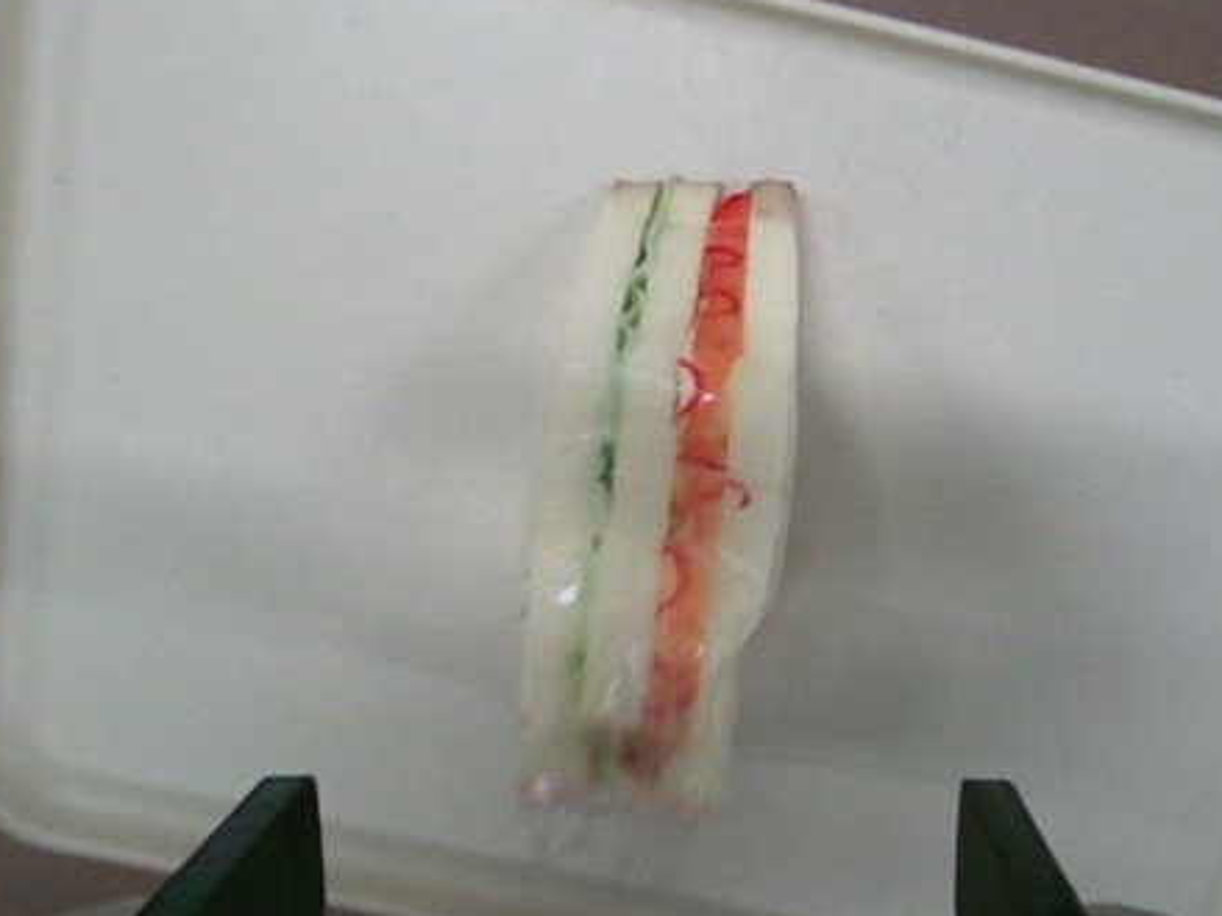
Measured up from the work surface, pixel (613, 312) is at fifty-three millimetres.
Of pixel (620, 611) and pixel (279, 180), pixel (279, 180) is lower.
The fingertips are one hundred thirty-one millimetres off the work surface.
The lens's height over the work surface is two hundred seventy-six millimetres.
